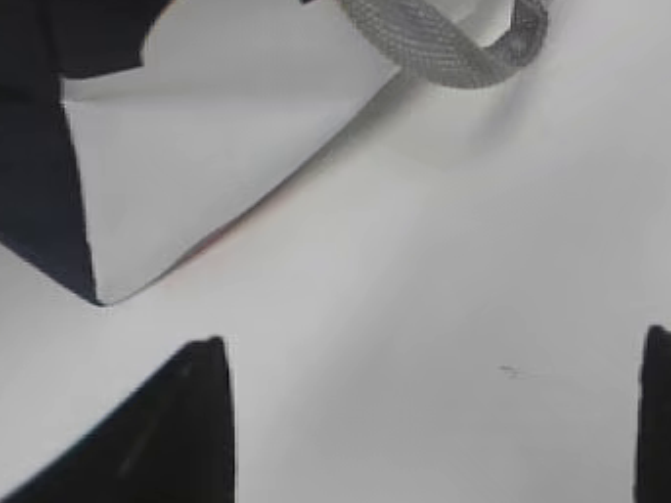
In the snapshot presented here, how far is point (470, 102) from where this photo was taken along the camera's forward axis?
0.362 metres

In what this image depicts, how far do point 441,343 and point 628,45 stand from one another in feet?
0.495

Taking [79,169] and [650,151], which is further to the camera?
[650,151]

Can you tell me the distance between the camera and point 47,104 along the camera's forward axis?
0.213 metres

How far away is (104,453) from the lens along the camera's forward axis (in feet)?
0.308

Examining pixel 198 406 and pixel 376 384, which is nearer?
pixel 198 406

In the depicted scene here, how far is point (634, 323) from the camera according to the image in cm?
33.2

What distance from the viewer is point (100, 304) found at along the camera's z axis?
0.321 m

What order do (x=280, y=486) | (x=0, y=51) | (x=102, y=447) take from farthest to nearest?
(x=280, y=486) > (x=0, y=51) > (x=102, y=447)

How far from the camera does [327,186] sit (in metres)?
0.345

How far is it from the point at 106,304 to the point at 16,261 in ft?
0.110

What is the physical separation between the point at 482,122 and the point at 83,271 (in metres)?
0.154

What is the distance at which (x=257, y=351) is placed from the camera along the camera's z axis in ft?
1.055

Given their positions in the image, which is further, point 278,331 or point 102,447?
point 278,331

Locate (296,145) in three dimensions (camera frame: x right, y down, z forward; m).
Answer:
(-0.012, -0.033, 0.302)

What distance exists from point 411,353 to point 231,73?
4.94 inches

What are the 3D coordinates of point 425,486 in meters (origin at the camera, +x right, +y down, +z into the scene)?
(0.029, 0.074, 0.308)

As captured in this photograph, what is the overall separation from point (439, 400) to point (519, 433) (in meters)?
0.029

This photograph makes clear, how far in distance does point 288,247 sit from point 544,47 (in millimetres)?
133

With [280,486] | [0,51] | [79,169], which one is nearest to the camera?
[0,51]

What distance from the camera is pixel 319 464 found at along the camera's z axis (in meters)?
0.309

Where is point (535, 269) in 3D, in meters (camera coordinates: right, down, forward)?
(0.071, 0.006, 0.338)

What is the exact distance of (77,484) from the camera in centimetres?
8.9
